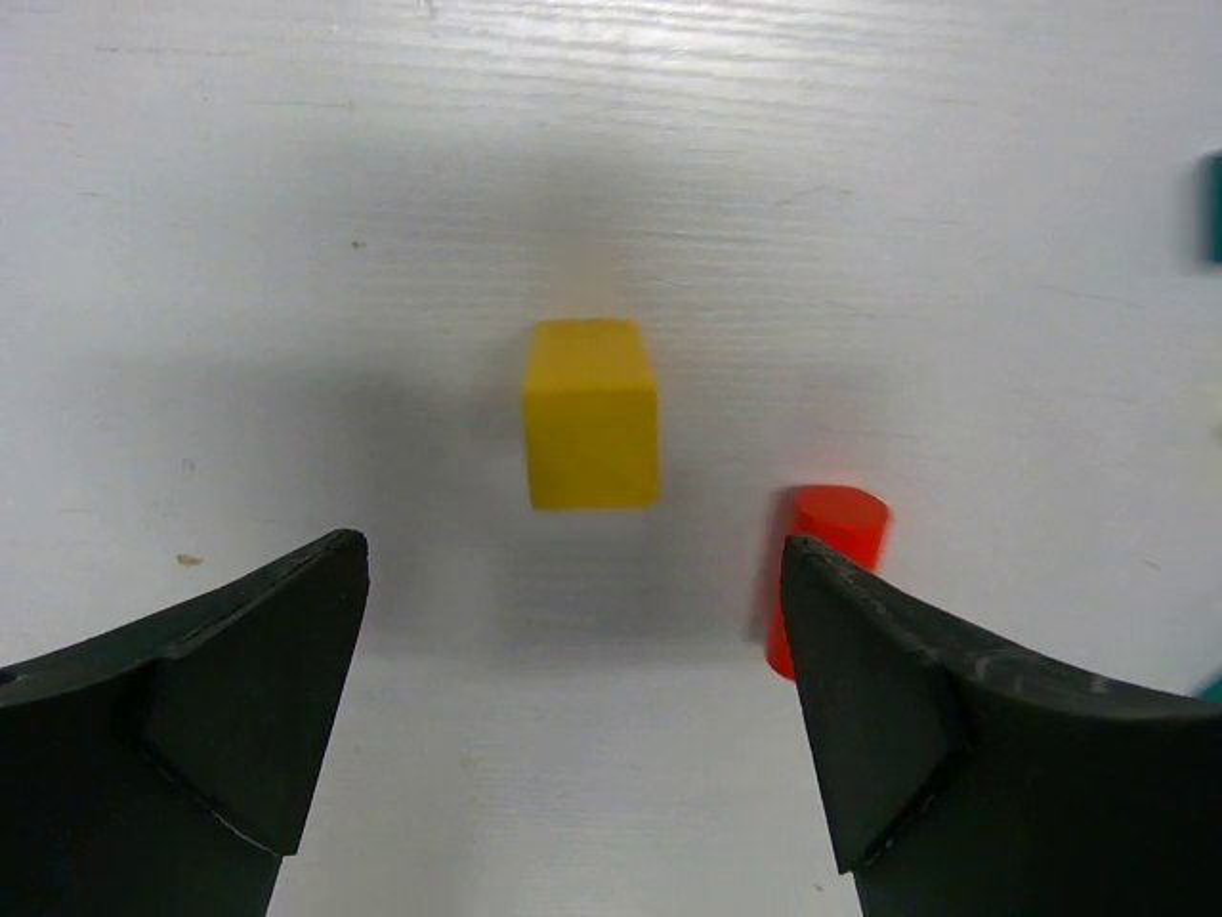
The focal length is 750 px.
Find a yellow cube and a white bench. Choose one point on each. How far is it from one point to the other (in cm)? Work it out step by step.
Yellow cube: pixel (592, 415), depth ≈ 13.6 cm
White bench: pixel (287, 230), depth ≈ 16.8 cm
Offset in the image plane ≈ 8.2 cm
Depth offset = 16.8 - 13.6 = 3.2 cm
Straight-line distance = sqrt(offset in the image plane^2 + depth offset^2) = sqrt(8.2^2 + 3.2^2) = 8.8 cm
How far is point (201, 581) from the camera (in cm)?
20.8
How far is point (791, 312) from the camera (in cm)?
18.0
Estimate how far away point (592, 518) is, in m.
0.203
